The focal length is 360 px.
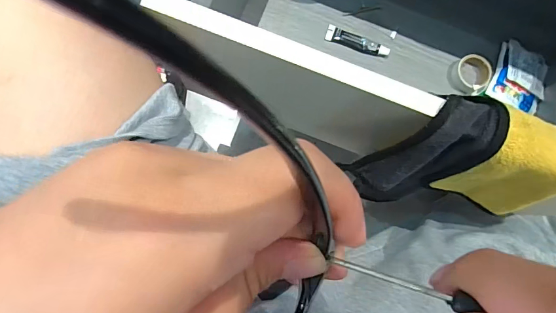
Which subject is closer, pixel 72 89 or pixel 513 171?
pixel 72 89

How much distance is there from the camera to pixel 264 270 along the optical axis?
10.2cm

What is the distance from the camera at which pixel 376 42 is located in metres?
0.488

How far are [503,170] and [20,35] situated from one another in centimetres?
36.9

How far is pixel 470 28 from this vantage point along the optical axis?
20.68 inches

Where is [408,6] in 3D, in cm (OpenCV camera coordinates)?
(18.9, -21.8, 53.0)

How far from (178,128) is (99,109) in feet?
0.225

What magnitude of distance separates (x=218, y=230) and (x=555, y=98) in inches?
21.98

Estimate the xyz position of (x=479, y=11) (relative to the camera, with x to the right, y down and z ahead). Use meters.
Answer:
(0.288, -0.208, 0.521)

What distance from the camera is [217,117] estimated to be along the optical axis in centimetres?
73.5

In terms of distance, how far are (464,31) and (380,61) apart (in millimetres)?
148

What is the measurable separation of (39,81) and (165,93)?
8.8cm

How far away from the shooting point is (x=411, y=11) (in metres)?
0.532

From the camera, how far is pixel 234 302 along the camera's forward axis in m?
0.097

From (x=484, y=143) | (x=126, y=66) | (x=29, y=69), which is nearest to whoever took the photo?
(x=29, y=69)

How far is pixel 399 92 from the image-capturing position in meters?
0.303

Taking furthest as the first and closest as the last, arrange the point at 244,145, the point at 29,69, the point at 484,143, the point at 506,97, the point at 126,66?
the point at 244,145
the point at 506,97
the point at 484,143
the point at 126,66
the point at 29,69

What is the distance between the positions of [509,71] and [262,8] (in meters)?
0.337

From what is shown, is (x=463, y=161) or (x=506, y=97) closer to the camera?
(x=463, y=161)

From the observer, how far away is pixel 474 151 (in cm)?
30.8

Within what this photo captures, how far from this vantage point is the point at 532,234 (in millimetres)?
496

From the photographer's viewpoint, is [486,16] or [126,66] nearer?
[126,66]

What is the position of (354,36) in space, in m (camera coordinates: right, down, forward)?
(0.101, -0.158, 0.483)
